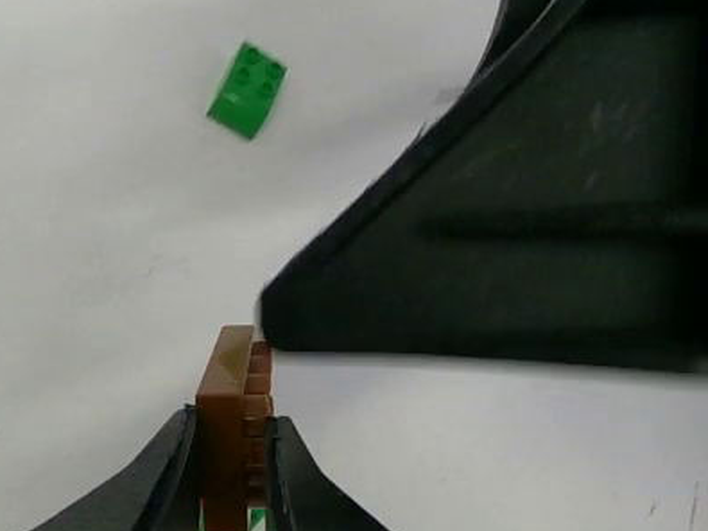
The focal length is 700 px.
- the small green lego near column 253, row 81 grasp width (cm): 3.3
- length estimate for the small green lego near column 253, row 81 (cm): 4.9
